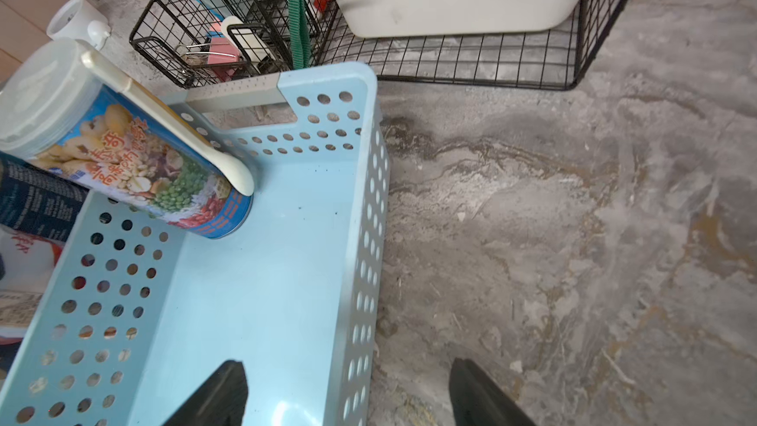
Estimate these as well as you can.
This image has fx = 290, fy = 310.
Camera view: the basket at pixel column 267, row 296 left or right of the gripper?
left
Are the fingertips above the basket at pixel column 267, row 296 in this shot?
no
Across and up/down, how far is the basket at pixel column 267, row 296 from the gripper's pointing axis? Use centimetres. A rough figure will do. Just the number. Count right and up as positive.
[-7, -7]
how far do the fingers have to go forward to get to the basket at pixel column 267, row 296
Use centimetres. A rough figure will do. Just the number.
12
